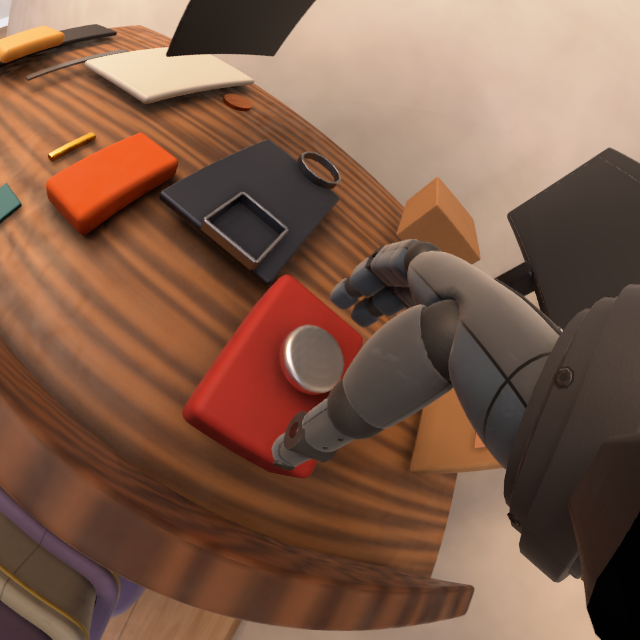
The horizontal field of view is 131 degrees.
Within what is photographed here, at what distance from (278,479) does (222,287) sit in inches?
7.49

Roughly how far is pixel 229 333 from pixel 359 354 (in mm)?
192

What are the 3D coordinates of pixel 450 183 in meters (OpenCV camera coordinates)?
(0.402, -0.421, 0.725)

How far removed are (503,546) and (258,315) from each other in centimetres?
61.8

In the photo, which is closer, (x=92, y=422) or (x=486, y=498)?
(x=92, y=422)

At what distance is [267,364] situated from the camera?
174 millimetres

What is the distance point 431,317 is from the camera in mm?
70

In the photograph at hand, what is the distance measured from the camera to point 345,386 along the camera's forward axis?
86 millimetres

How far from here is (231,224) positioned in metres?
0.259

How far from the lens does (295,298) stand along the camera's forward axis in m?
0.207

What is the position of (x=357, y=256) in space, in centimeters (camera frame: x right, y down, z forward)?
(5.7, -9.6, 41.4)

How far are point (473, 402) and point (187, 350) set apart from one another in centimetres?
22.4

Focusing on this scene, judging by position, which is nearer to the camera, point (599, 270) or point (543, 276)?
point (599, 270)

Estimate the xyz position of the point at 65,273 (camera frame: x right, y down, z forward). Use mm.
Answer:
(-225, -41, 172)

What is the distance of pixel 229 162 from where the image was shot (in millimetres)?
292

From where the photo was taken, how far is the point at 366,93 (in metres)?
0.617

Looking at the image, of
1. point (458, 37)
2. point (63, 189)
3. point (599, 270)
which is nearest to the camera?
point (63, 189)

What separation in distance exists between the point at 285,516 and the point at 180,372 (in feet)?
0.520

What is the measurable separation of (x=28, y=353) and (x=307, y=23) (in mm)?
979

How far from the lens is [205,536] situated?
90 mm

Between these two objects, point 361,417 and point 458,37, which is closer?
point 361,417

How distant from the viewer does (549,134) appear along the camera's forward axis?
0.471 meters

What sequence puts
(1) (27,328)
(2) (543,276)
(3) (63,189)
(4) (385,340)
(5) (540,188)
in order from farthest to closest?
(5) (540,188) → (2) (543,276) → (3) (63,189) → (1) (27,328) → (4) (385,340)
